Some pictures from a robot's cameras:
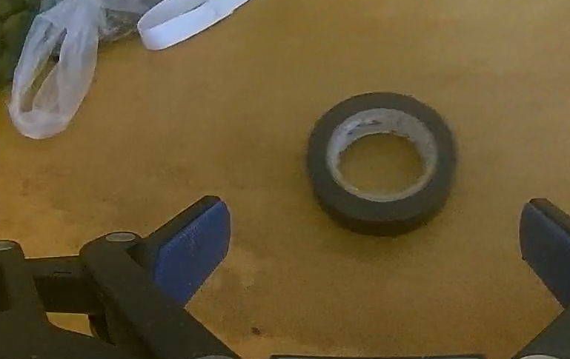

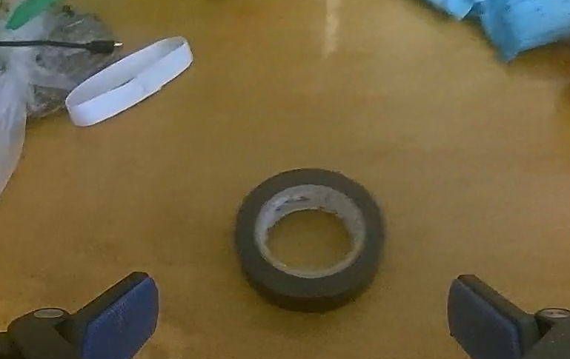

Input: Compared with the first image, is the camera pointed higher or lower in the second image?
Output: higher
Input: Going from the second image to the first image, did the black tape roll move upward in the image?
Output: yes
